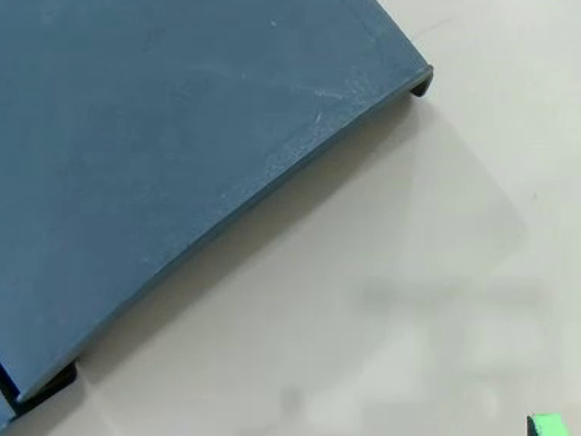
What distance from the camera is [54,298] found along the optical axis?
0.213 meters

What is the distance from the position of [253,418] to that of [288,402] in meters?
0.019

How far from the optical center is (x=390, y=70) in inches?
7.61

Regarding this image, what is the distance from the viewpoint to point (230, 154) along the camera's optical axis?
0.661 ft

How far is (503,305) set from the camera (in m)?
0.223

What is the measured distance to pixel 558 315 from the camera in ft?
0.706

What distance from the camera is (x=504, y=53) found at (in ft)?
0.808

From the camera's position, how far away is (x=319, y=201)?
10.09 inches

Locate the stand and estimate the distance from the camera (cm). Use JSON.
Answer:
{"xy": [102, 136], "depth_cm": 21.0}

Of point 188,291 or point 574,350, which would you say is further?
point 188,291

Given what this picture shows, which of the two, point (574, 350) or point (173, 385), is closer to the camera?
point (574, 350)

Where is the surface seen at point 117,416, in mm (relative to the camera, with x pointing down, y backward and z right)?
(98, -265, -91)

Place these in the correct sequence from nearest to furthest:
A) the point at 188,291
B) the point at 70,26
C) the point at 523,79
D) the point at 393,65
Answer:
the point at 393,65 < the point at 70,26 < the point at 523,79 < the point at 188,291

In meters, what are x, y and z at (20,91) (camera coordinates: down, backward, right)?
(-0.056, -0.217, -0.116)

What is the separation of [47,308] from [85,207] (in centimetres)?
4.5

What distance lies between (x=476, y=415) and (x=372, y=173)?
4.60 inches

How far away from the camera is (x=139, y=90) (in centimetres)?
20.8

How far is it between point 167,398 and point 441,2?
0.237 metres
